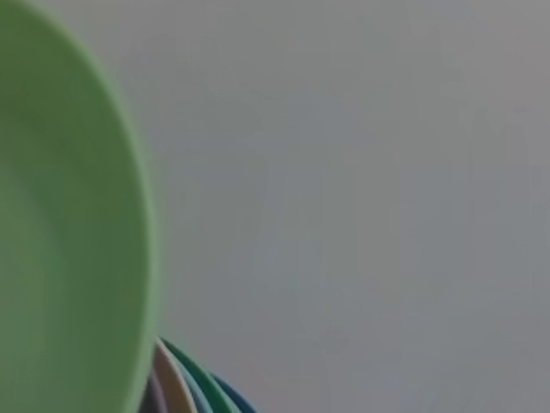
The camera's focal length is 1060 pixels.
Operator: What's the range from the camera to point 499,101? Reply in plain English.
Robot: The depth is 21.5 in.
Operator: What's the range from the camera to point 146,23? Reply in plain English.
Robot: The depth is 24.0 in.
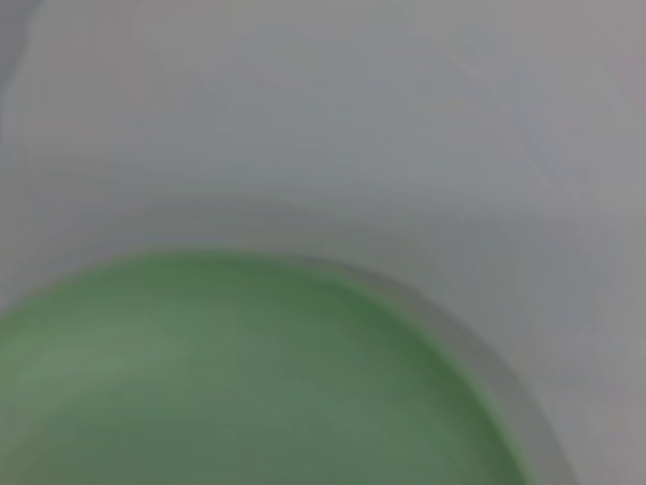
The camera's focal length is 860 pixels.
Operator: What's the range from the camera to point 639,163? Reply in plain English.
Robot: The depth is 9.3 in.
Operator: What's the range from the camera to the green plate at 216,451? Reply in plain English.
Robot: The depth is 9.2 in.
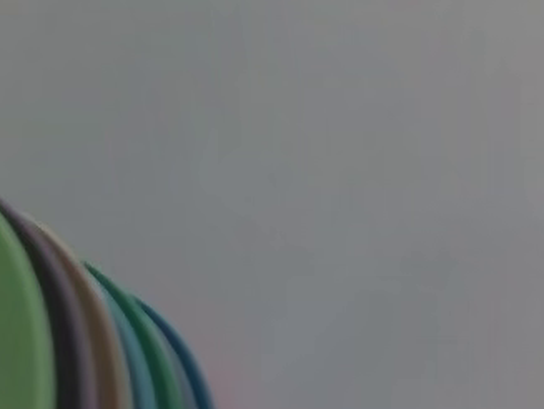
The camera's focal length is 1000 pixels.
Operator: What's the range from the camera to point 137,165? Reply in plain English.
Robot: The depth is 21.2 in.
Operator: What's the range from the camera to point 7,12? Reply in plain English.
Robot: The depth is 22.5 in.
